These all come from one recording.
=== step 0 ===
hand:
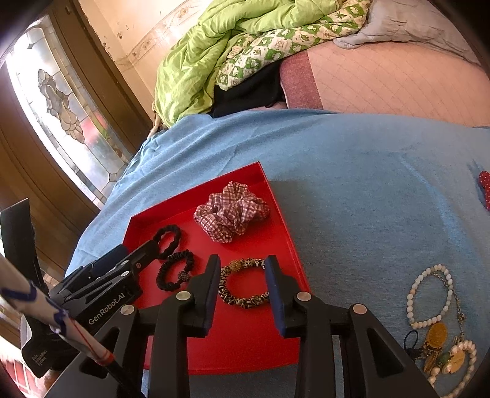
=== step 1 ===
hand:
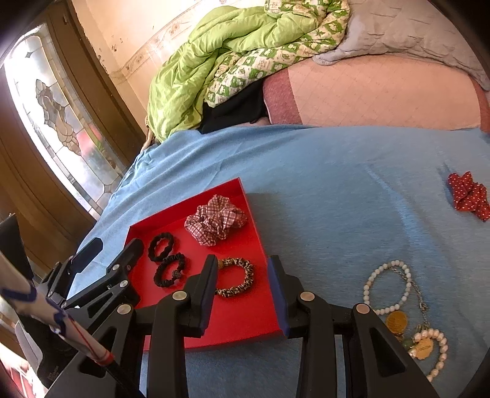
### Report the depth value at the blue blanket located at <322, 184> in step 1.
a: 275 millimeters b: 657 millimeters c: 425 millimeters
a: 275 millimeters

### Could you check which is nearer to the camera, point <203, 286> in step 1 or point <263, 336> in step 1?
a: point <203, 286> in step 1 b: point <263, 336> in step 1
a: point <203, 286> in step 1

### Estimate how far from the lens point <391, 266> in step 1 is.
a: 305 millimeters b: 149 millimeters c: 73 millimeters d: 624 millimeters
b: 149 millimeters

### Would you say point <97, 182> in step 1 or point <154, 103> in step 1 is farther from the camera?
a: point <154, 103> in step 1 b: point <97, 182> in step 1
b: point <97, 182> in step 1

